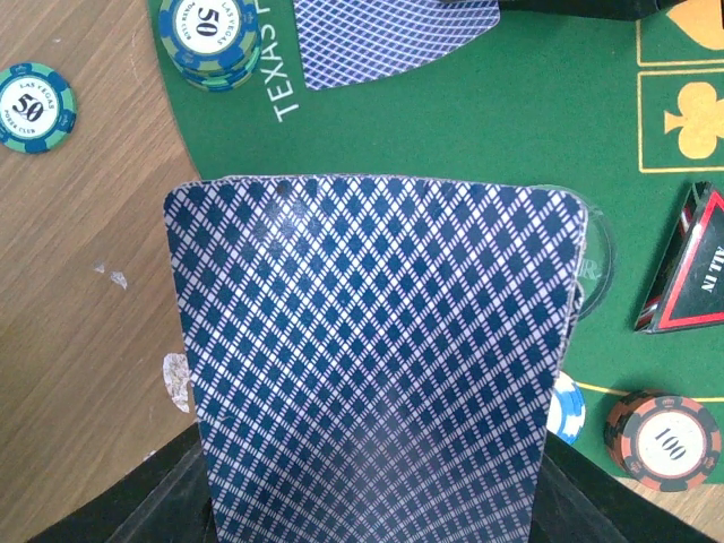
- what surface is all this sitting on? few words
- green game mat on a wooden surface
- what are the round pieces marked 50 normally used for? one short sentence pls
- They are poker chips, used for placing bets in a game.
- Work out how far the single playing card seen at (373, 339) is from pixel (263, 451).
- It comes to 25 millimeters.
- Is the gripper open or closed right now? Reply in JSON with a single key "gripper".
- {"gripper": "closed"}
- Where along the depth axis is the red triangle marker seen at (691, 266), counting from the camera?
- Close to 179 millimeters.
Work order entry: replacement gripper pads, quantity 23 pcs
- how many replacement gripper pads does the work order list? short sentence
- The work order lists 23 pcs of replacement gripper pads.
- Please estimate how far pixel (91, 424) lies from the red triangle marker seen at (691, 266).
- Roughly 269 millimeters in a straight line.
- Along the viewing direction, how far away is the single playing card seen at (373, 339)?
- That's 63 millimeters.
